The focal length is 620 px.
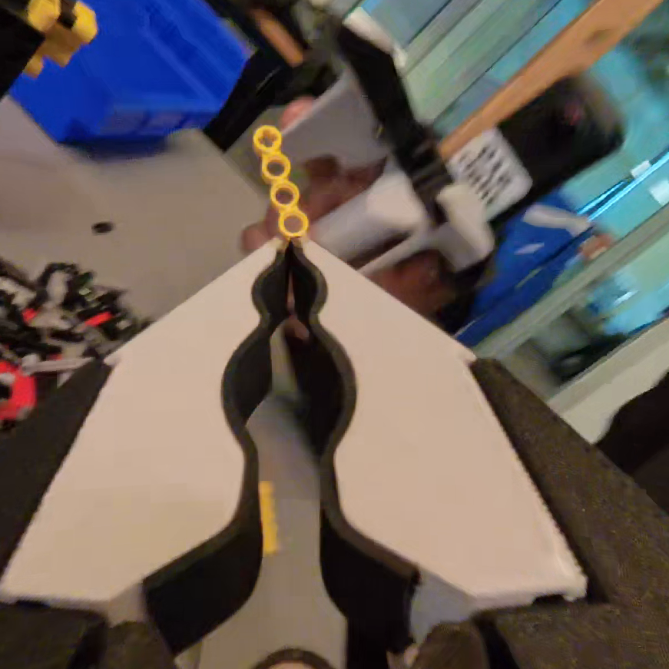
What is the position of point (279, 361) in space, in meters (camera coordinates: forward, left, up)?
(0.431, 0.040, -0.018)

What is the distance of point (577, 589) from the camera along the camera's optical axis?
2.68 inches

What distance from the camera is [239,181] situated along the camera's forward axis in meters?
0.64

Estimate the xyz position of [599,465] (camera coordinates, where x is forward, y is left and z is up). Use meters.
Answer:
(0.082, -0.033, -0.016)

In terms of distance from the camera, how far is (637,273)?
14.406 ft

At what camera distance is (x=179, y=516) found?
0.235 ft

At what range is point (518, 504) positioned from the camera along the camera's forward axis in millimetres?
76

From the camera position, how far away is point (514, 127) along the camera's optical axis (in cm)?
31.2

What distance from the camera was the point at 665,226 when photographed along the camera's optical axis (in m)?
3.74

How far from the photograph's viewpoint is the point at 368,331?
0.10 meters

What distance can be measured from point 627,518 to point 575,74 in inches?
10.79

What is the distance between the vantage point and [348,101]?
230 millimetres

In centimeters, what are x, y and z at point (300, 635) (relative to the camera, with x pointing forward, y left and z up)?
(27.5, 1.6, -13.0)
